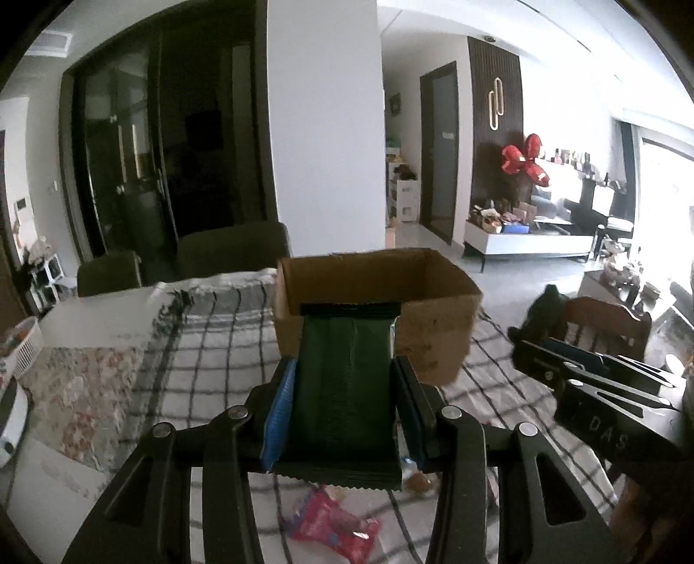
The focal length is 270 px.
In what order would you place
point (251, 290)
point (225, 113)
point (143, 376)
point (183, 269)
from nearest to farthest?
point (143, 376) → point (251, 290) → point (183, 269) → point (225, 113)

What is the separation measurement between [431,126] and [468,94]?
1.072 meters

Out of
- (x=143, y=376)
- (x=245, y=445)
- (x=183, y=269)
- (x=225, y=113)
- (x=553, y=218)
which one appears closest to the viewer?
(x=245, y=445)

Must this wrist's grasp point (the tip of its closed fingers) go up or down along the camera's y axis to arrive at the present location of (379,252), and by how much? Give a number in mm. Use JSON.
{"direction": "up", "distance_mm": 97}

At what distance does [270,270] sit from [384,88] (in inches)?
170.62

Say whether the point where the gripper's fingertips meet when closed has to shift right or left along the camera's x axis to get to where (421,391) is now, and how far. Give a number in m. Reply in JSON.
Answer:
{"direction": "right", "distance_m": 0.028}

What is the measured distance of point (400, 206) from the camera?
348.3cm

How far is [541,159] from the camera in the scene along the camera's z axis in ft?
6.465

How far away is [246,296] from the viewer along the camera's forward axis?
1.928ft

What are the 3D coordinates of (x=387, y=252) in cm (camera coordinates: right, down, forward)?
(6.4, -6.2, 38.7)

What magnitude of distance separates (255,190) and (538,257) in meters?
2.700

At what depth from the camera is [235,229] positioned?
2.415 feet

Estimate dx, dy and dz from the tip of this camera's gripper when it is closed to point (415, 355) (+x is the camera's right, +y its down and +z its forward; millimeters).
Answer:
(84, 36, 169)

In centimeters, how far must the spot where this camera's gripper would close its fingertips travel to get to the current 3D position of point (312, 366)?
2.1

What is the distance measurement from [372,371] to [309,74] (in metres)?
1.469

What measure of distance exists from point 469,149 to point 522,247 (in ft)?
3.466

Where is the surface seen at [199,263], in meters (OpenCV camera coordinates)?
(-0.436, -0.094, 0.719)

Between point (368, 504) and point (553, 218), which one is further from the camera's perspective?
point (553, 218)

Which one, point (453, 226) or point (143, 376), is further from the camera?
point (453, 226)

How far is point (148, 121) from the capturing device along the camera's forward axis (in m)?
1.002

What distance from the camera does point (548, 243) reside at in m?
2.153

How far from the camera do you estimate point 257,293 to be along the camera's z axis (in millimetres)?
599

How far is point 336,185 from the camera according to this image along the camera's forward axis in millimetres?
1345

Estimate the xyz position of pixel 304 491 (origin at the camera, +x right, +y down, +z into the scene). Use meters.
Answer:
(-0.043, 0.212, 0.229)

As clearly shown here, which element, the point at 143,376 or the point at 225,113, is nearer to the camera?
the point at 143,376

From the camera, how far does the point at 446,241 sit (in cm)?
291.2

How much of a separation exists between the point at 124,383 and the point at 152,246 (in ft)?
4.824
